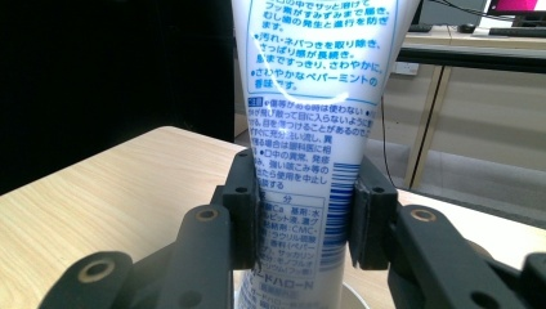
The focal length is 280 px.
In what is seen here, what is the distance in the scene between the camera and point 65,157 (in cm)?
85.1

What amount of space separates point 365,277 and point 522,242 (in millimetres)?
186

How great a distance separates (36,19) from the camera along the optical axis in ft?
2.367

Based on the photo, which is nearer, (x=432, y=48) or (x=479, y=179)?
(x=432, y=48)

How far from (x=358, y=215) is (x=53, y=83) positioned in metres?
0.977

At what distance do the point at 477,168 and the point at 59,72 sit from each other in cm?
195.1

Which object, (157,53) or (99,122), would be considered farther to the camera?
(157,53)

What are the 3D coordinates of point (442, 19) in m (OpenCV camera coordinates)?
(0.899, -0.711, 1.470)

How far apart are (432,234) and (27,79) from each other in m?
0.982

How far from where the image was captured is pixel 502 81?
112.6cm

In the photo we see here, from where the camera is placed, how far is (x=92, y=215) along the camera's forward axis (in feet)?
1.141

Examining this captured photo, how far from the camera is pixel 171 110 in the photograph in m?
1.147

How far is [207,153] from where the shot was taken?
486 millimetres

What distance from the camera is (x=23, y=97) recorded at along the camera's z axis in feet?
2.416

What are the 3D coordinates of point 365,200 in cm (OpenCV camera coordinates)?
(2.5, 1.2, 7.5)

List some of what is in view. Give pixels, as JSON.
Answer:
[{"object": "tube", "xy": [309, 122]}]

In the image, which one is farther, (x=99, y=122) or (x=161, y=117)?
(x=161, y=117)

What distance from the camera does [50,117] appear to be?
795 millimetres
